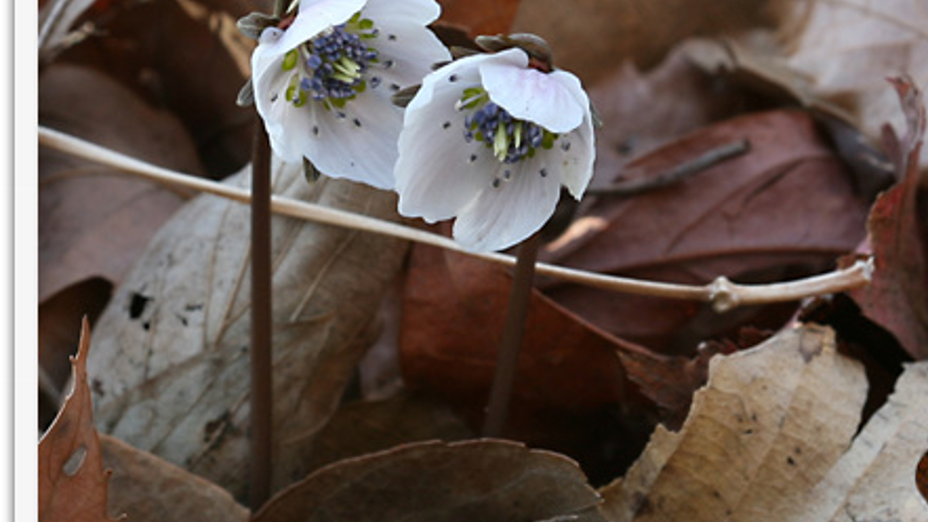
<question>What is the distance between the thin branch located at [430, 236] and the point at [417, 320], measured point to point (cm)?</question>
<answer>~1.1 centimeters</answer>
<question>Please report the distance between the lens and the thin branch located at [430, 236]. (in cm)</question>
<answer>~28.3 centimeters</answer>
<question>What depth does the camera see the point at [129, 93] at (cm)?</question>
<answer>~31.7 centimeters</answer>
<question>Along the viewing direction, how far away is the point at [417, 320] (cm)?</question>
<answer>~28.4 centimeters</answer>
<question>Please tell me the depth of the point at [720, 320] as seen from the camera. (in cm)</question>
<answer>~29.4 centimeters</answer>
